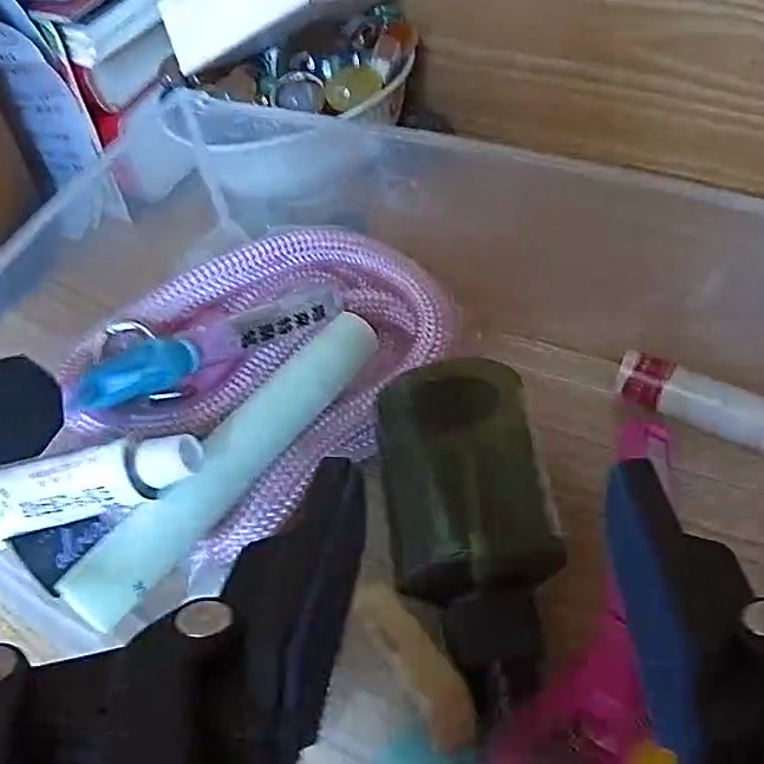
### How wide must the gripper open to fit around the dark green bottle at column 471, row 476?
39 mm.

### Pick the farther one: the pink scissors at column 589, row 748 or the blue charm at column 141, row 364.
The blue charm.

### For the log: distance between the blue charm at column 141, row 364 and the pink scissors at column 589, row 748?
138 mm.

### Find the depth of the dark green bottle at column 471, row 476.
161 mm.

